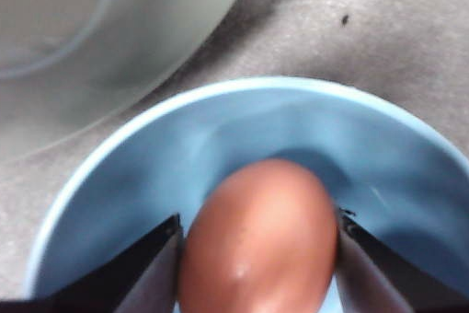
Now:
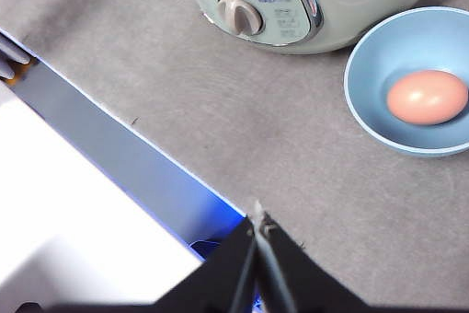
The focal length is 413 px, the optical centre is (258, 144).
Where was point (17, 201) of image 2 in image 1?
out of view
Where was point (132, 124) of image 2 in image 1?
out of view
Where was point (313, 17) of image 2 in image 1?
out of view
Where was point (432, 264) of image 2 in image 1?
out of view
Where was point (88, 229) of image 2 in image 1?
out of view
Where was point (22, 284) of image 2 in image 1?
out of view
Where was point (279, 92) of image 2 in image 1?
out of view
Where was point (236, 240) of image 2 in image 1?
on the gripper
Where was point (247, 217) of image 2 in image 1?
on the gripper
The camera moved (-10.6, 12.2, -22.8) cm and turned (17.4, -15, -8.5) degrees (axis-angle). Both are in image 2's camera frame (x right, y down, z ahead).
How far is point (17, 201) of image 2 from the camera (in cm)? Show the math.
In image 1: out of view, so can't triangulate
Depth by eye ≈ 44.7 cm
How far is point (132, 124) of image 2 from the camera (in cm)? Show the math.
In image 1: out of view, so can't triangulate
Depth by eye ≈ 43.8 cm
